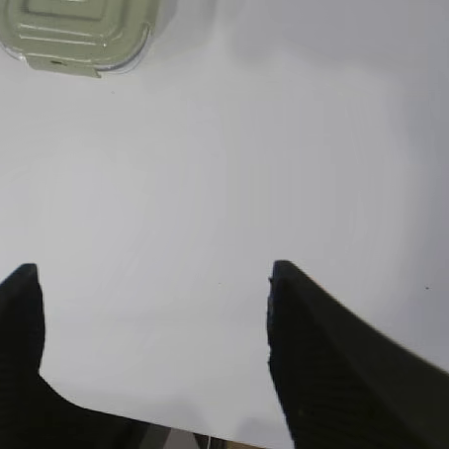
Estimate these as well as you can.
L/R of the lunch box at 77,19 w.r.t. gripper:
Left.
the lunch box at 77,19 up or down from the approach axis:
Up.
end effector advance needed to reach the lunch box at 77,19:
21.6 cm.
